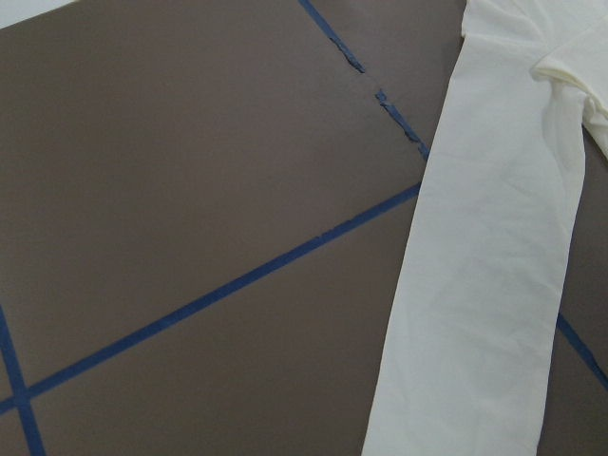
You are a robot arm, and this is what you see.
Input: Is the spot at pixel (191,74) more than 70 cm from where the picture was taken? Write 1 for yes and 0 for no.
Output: 0
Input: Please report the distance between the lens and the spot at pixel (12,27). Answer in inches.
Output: 19.4 in, roughly.
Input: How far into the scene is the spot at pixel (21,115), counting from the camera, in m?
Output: The spot at pixel (21,115) sits about 0.445 m away.
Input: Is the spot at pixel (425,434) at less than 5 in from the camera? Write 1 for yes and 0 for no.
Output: 0
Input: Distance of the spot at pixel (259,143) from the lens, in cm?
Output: 43.2 cm.
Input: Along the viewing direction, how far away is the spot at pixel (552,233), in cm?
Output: It's roughly 39.6 cm from the lens.
